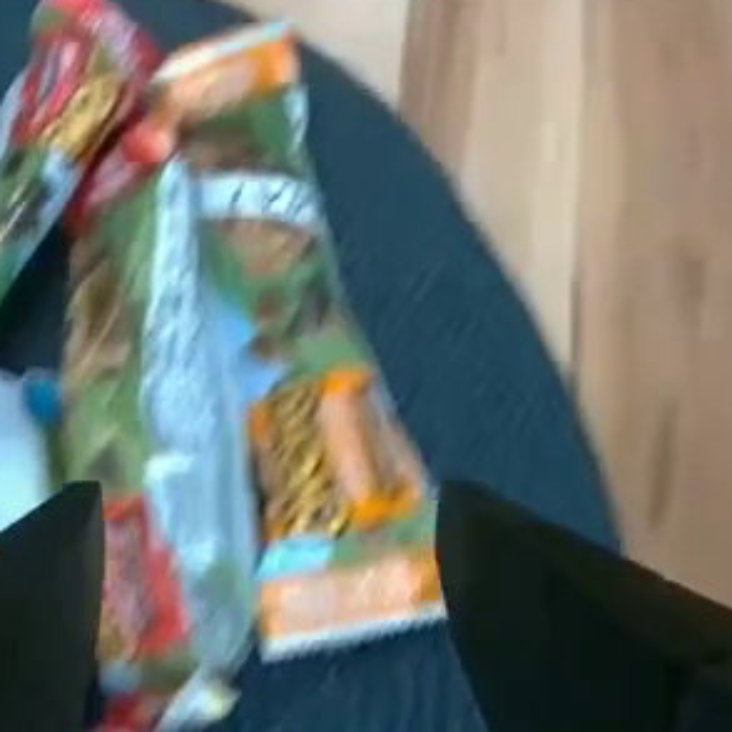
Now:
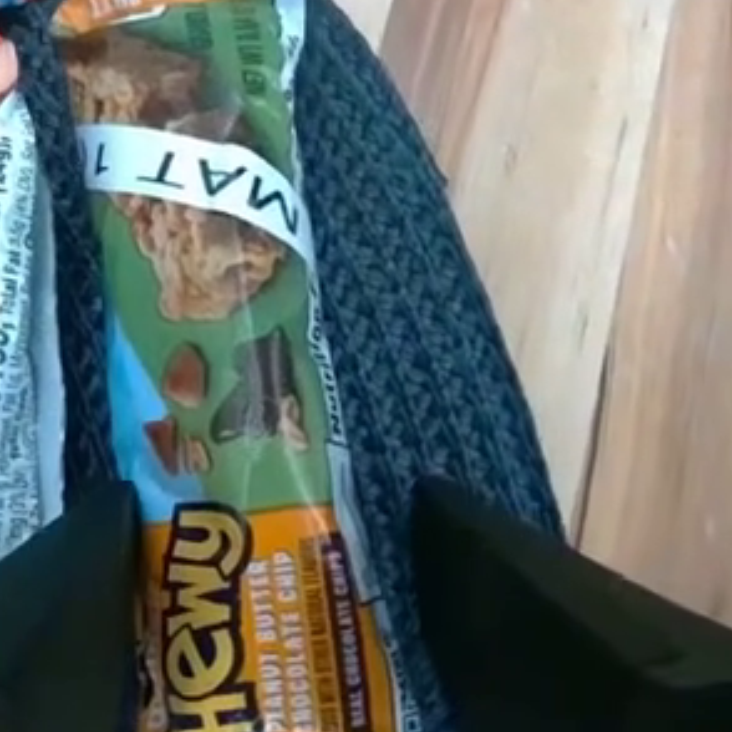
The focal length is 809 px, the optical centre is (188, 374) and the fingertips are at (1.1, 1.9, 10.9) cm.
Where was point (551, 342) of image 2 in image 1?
[538, 266]
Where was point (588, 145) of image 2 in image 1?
[544, 137]
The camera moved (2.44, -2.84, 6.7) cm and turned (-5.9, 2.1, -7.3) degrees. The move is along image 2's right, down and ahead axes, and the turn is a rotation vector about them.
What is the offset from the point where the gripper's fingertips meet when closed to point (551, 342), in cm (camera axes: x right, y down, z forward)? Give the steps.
Match in image 1: (538, 266)
Lens distortion: small
Without the rotation = (538, 266) rotated by (5.9, -2.1, 7.3) degrees = (525, 226)
Shift in y = 226 - 342 = -116 px
Pixels from centre = 226 - 374 = -148 px
Depth = (focal length * move down - pixels from centre * move ahead) / shift = (809 * (-2.84) - (-148) * 6.7) / (-116) = (-2297.56 - (-991.6)) / (-116) = -1305.96 / (-116) = 11.3 cm
Right of the camera = (x - centre x) * depth / focal length = (551 - 188) * 11.3 / 809 = 5.1 cm
Down from the camera = (y - centre y) * depth / focal length = (342 - 374) * 11.3 / 809 = -0.4 cm
From the fingertips = (right, down, depth) - fingertips = (5.1, -0.4, 11.3) - (1.1, 1.9, 10.9) = (4.0, -2.3, 0.4) cm
Between the fingers? no
